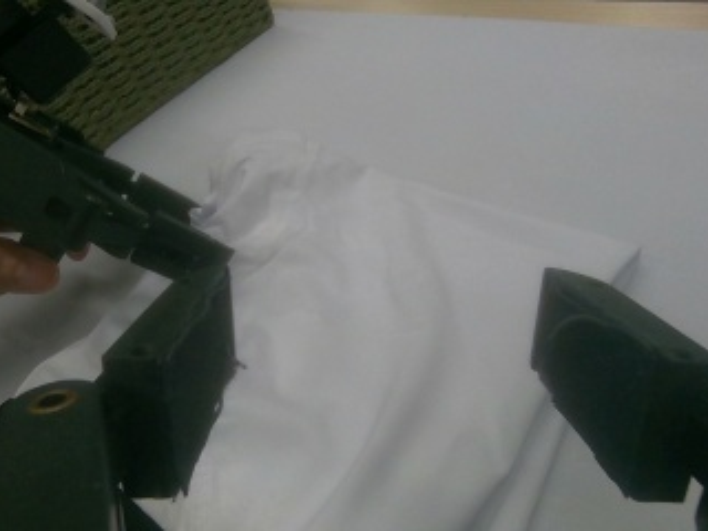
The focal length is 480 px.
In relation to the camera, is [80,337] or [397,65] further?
[397,65]

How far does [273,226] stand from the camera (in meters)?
0.28

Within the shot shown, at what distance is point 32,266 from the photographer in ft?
0.65

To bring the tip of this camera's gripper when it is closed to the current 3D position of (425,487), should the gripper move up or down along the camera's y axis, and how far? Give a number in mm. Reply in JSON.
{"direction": "down", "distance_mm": 71}

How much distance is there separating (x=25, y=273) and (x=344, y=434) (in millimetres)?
150

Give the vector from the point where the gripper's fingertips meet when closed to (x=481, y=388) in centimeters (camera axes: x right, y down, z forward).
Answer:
(4.6, 4.1, 8.2)

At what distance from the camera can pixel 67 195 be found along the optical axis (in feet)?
0.57

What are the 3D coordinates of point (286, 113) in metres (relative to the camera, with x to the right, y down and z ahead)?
(-0.051, -0.114, 0.361)

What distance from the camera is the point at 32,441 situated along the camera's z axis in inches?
2.18

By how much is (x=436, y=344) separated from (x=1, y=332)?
0.777ft

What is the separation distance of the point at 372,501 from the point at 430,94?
27.5 cm

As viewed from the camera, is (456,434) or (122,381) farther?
(456,434)

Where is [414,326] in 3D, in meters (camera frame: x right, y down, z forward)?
(0.027, 0.028, 0.219)

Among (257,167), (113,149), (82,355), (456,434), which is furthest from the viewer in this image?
(113,149)

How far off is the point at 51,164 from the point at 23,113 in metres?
0.06

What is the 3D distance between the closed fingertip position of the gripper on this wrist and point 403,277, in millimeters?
127

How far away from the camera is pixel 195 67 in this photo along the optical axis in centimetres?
42.2

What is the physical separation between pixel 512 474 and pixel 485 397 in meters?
0.03

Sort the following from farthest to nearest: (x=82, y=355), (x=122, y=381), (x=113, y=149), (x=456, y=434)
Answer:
1. (x=113, y=149)
2. (x=82, y=355)
3. (x=456, y=434)
4. (x=122, y=381)

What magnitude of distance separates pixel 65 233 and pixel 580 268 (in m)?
0.22

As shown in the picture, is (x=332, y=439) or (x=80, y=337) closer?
(x=332, y=439)

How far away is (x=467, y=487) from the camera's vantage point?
0.17 m

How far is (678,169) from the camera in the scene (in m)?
0.26

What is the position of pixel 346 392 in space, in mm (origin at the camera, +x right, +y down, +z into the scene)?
(-3, 54, 202)

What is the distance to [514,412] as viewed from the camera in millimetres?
185

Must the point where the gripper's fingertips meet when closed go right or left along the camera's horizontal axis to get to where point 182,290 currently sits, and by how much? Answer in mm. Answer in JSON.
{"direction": "left", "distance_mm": 37}

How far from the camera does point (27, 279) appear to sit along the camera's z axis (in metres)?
0.20
